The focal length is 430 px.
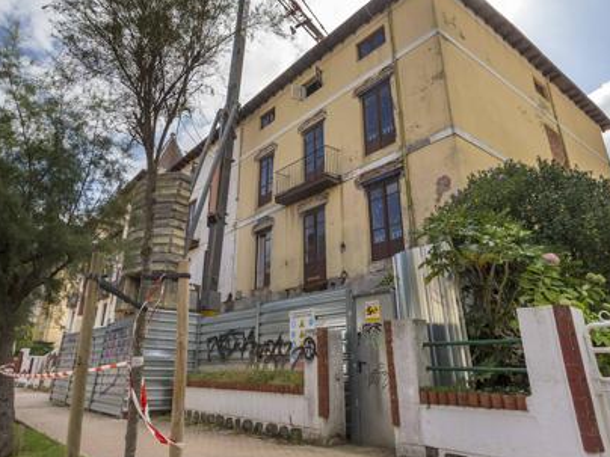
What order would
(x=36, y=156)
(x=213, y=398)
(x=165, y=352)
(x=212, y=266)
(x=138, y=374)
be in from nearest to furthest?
(x=138, y=374), (x=36, y=156), (x=213, y=398), (x=165, y=352), (x=212, y=266)

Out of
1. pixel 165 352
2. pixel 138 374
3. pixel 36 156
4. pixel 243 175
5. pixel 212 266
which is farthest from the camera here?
pixel 243 175

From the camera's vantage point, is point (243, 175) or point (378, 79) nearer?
point (378, 79)

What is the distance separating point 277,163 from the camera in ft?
60.3

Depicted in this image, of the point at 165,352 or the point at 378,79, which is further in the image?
the point at 378,79

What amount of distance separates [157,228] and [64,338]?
5.89 metres

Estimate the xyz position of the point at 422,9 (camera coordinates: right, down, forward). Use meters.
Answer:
(3.77, -7.15, 13.94)

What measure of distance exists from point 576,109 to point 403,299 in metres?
17.6

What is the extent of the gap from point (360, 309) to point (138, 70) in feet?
23.4

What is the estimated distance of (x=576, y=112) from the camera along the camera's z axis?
1960 cm

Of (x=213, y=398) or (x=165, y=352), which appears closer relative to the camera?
(x=213, y=398)

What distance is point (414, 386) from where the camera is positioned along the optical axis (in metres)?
5.77

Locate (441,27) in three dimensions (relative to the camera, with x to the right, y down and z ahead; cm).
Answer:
(423, -629, 1343)

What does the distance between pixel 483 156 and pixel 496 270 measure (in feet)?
23.8

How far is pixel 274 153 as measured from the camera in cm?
1873

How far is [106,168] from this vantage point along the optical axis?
795cm

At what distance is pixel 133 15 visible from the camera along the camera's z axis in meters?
4.43

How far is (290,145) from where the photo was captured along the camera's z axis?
1785 cm

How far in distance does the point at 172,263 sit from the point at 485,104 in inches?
520

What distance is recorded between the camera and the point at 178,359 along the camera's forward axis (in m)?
3.60

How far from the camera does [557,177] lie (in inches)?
387

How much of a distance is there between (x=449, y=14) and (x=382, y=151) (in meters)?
5.08

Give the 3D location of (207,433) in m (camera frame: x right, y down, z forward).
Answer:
(-1.95, 4.04, 8.59)
